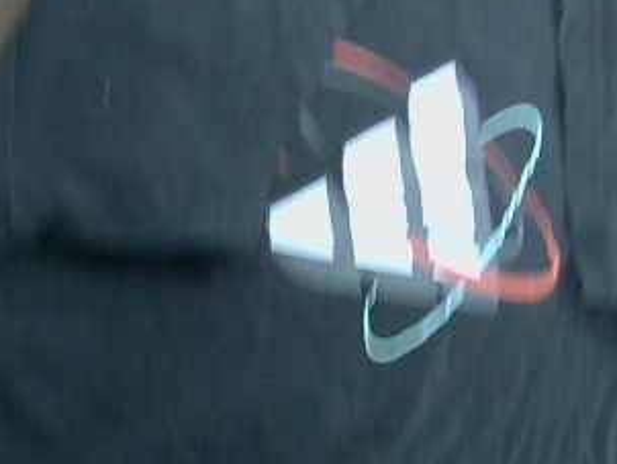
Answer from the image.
**Question:** Is point 27,33 or is the shirt seen at 221,428 the farther one from the camera? Use a full sentence.
**Answer:** Of point 27,33 and the shirt seen at 221,428, the camera is farther from the shirt seen at 221,428.

**Question:** Is point 285,458 or is point 566,144 the farther one from the camera? Use a full sentence.
**Answer:** Of point 285,458 and point 566,144, the camera is farther from point 566,144.

**Question:** Is point 524,293 or is point 115,272 the farther one from the camera? Use a full sentence.
**Answer:** Of point 524,293 and point 115,272, the camera is farther from point 524,293.

**Question:** Estimate the camera's range to point 137,189. (Unit: cm) Roughly is fine. Use a full sentence.
**Answer:** The picture puts point 137,189 at a depth of 36cm.

**Question:** How far is point 178,250 from the shirt seen at 221,428 (cm)? Roughly is fine. Use a full sentence.
**Answer:** The Euclidean distance from point 178,250 to the shirt seen at 221,428 measures 8cm.

**Question:** Estimate how far point 566,144 lies from point 137,189 in the physical scene. (Unit: cm) Roughly is fine. Use a full sentence.
**Answer:** The distance of point 137,189 from point 566,144 is about 27cm.

